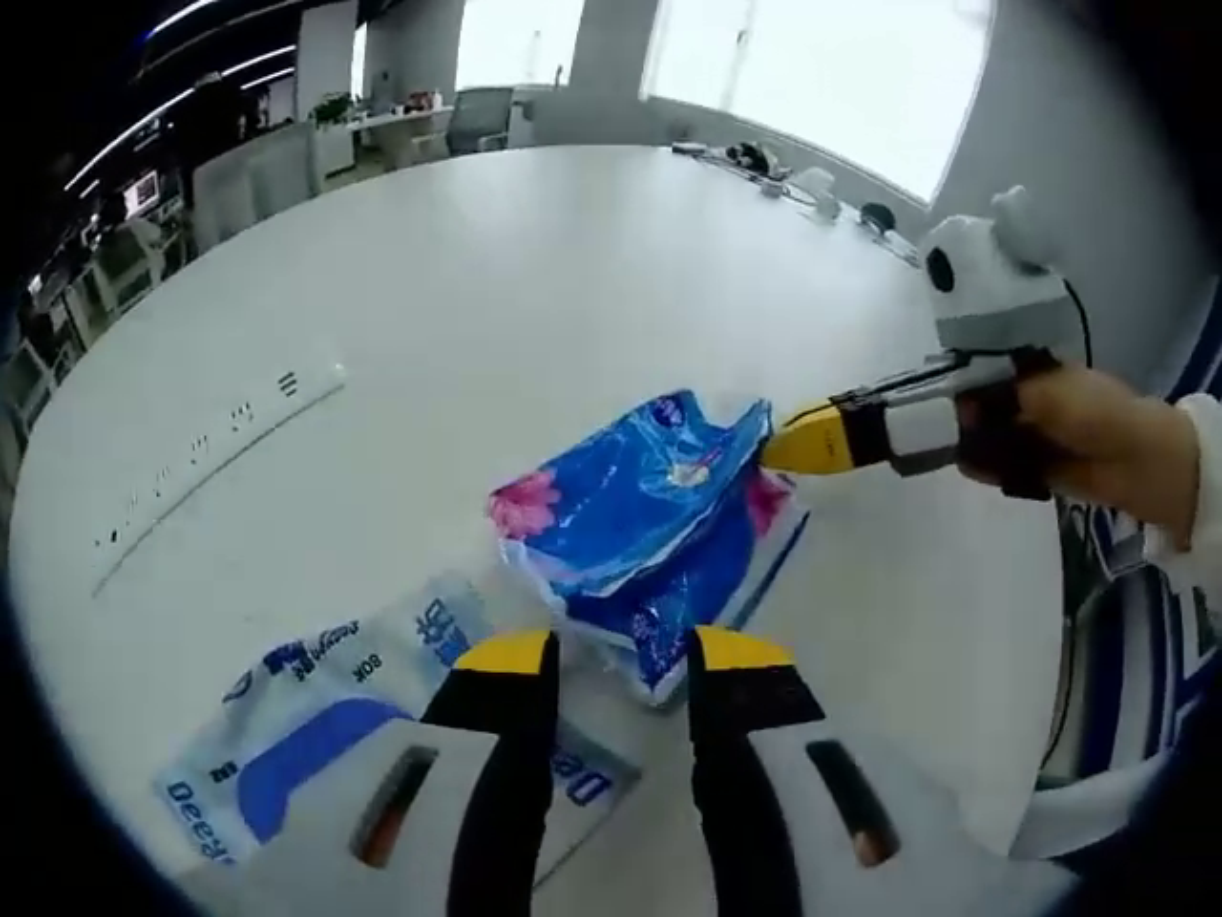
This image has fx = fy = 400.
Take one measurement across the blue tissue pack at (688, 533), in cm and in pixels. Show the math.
True size ≈ 10.8 cm
Edge pixels: (591, 436), (757, 602)
Size in the image = sqrt((757 - 591)^2 + (602 - 436)^2) = 235 px
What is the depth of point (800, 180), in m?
0.961
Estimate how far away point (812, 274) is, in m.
0.445
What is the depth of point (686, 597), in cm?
15.1
